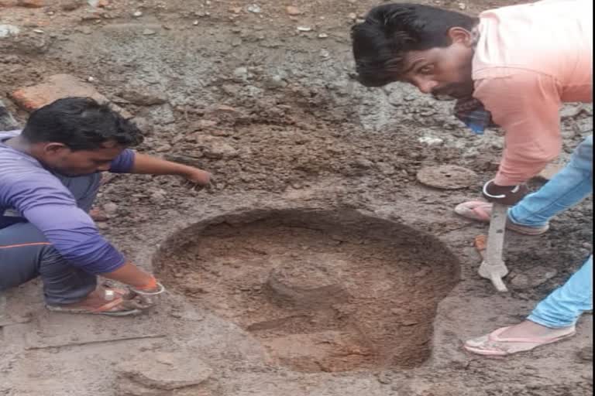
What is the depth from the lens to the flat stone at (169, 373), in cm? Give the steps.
Edge pixels: (116, 373), (212, 373)
Physical span parallel to the image plane ≈ 31.5 cm
Apparent span = 212 - 116 = 96 px
Focal length ≈ 760 px
Distance = focal length * physical span / apparent span = 760 * 31.5 / 96 = 249.4 cm
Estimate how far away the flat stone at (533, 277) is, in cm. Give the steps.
Edge pixels: (511, 287), (555, 269)
Physical span parallel to the image plane ≈ 19.5 cm
Apparent span = sqrt((555 - 511)^2 + (287 - 269)^2) = 48 px
Distance = focal length * physical span / apparent span = 760 * 19.5 / 48 = 308.8 cm
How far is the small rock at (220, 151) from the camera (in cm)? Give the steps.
Edge pixels: (202, 150), (237, 150)
Physical span parallel to the image plane ≈ 18.3 cm
Apparent span = 237 - 202 = 35 px
Distance = focal length * physical span / apparent span = 760 * 18.3 / 35 = 397.4 cm
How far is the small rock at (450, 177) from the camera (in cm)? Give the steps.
Edge pixels: (415, 177), (477, 177)
Physical span parallel to the image plane ≈ 31.6 cm
Apparent span = 477 - 415 = 62 px
Distance = focal length * physical span / apparent span = 760 * 31.6 / 62 = 387.4 cm
